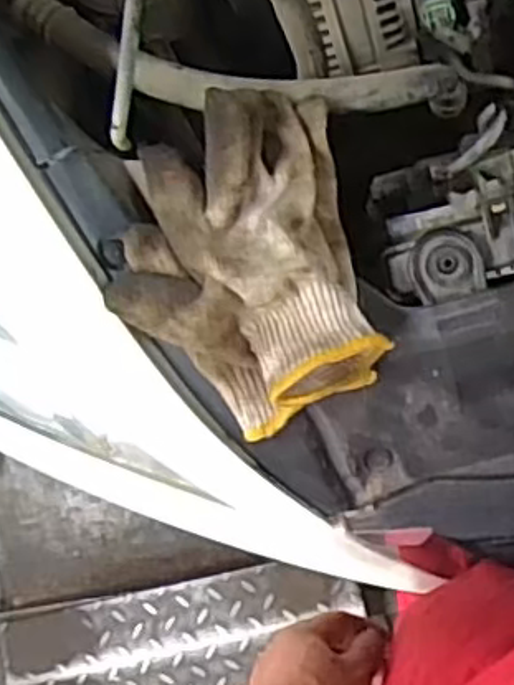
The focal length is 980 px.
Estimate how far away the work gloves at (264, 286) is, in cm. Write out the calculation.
Edges: (247, 90), (247, 441)
Real span: about 20.9 cm
Span in pixels = 441 - 90 = 351 px
Distance from the camera = focal length * real span / span in pixels = 980 * 20.9 / 351 = 58.4 cm
